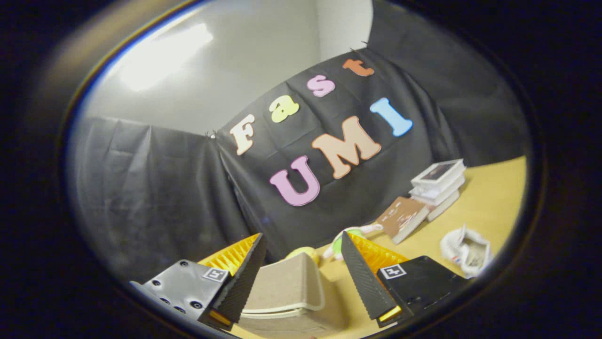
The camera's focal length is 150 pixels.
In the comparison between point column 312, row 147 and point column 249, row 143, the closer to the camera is point column 312, row 147.
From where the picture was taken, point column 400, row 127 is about 83.1cm away.
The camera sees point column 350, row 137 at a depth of 94.0cm.
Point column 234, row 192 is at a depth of 113.2cm.
